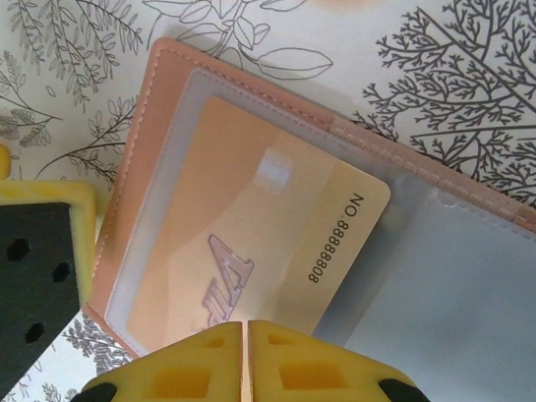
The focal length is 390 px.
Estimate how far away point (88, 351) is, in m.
0.156
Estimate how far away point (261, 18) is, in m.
0.103
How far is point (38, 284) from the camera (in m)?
0.101
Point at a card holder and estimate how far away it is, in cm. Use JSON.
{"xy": [442, 299], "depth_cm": 9.0}
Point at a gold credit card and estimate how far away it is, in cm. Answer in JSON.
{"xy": [269, 220], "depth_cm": 10.5}
